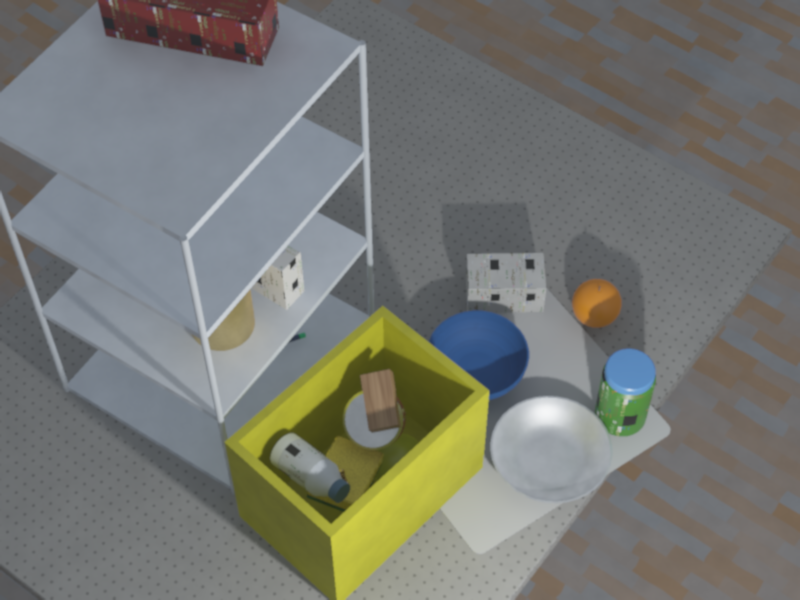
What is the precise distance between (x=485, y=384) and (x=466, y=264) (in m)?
0.204

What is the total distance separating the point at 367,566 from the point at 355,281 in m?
0.510

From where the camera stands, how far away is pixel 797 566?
10.060ft

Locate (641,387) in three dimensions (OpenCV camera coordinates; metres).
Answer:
(0.341, 0.124, 2.180)

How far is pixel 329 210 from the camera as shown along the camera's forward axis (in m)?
2.531

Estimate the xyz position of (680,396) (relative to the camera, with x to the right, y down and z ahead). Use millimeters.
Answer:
(598, 206, 3287)

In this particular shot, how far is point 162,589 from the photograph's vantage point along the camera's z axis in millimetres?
2158

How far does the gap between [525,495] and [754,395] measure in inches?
48.80

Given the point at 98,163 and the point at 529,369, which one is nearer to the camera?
the point at 98,163

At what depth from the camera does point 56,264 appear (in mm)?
2473

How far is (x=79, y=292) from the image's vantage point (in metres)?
2.181

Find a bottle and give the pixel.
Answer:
(309, 468)

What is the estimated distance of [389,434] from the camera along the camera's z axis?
2137 mm

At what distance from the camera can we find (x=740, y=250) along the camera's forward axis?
8.142 ft

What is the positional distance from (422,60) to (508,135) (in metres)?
0.225

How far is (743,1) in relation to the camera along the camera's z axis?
3943 mm

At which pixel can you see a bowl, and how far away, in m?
(484,349), 2.370 m

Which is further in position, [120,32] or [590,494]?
[590,494]

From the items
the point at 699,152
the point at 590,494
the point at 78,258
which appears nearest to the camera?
the point at 78,258
